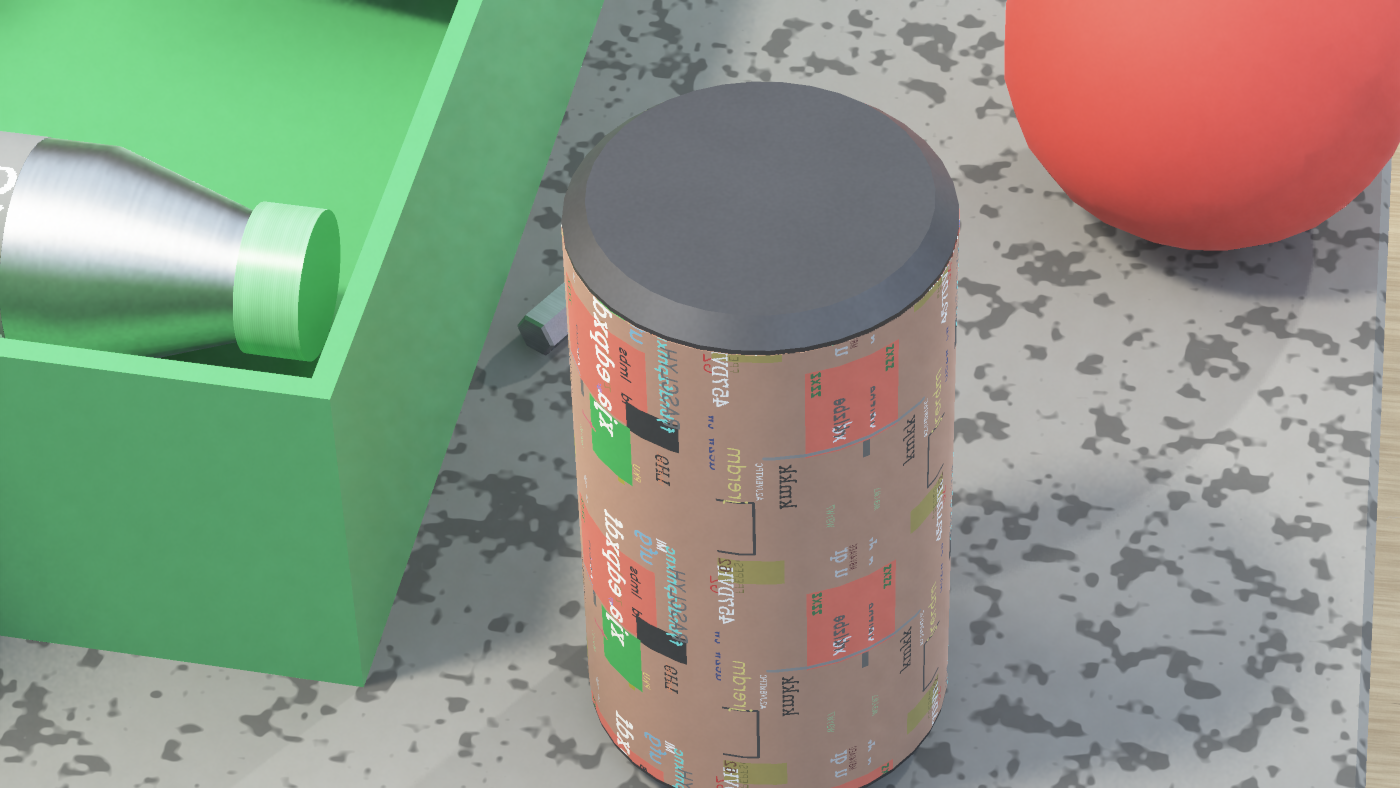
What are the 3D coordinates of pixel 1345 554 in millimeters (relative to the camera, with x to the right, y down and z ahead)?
(123, 31, 810)

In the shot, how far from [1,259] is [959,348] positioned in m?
0.190

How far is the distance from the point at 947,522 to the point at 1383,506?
1094mm

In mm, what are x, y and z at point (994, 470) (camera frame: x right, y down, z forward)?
(57, 15, 828)

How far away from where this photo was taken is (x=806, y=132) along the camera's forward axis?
715mm

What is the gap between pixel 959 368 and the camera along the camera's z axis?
84.9 centimetres

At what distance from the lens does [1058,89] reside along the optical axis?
0.835 meters

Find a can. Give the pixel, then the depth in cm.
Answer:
(764, 434), 69.7 cm

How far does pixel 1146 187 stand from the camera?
0.833 meters

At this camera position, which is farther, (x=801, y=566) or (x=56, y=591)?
(x=56, y=591)

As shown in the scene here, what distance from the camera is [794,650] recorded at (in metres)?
0.734

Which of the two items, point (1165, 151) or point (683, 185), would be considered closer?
point (683, 185)

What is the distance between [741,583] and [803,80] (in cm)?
21.6

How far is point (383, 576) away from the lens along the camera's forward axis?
0.796m

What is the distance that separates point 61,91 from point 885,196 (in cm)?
26.9

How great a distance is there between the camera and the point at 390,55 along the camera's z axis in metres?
0.918

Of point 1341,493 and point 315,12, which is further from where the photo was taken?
point 315,12

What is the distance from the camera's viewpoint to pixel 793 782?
759 mm
